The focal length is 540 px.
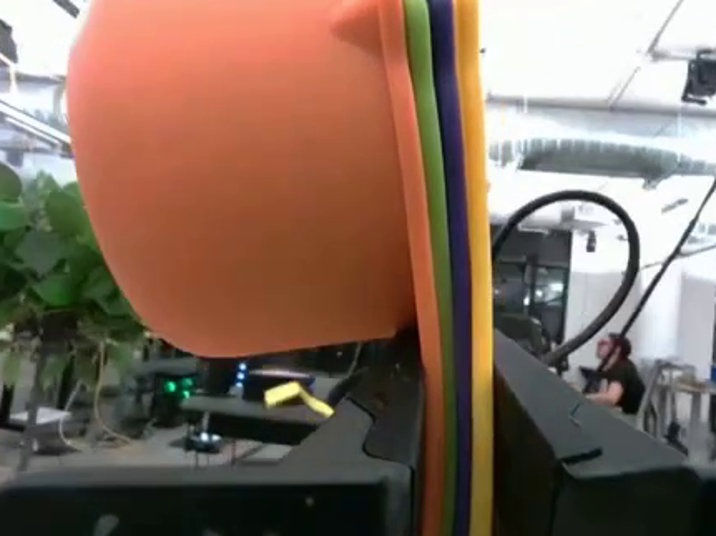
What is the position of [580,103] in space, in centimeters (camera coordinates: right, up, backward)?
(182.9, 135.0, -427.3)

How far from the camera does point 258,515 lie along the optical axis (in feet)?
0.118

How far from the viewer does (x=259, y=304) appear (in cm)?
9.3

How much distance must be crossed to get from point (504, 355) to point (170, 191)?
0.197ft

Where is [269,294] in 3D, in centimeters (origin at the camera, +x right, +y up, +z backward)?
(-1.5, -0.4, -9.2)

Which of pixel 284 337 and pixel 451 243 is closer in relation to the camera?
pixel 451 243

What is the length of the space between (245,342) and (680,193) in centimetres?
500.0

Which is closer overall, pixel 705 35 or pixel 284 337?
pixel 284 337

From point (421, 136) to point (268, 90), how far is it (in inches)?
0.95

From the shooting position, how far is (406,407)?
7.3cm

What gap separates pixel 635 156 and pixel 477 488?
4852 millimetres

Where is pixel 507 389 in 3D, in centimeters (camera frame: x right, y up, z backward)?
(2.2, -1.8, -7.8)

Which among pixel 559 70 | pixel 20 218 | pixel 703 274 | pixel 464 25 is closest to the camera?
pixel 464 25

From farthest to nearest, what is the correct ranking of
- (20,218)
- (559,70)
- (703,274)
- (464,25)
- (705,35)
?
(703,274) → (559,70) → (705,35) → (20,218) → (464,25)

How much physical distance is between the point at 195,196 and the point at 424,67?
0.040 meters

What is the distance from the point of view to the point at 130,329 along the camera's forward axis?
508mm

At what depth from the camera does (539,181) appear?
458.2 centimetres

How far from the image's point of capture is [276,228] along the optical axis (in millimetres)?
86

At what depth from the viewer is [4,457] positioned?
368.5cm

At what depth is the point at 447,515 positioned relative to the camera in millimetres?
80

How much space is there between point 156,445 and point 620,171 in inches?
171.95

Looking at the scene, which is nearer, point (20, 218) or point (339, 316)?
point (339, 316)

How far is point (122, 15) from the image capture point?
8.6cm
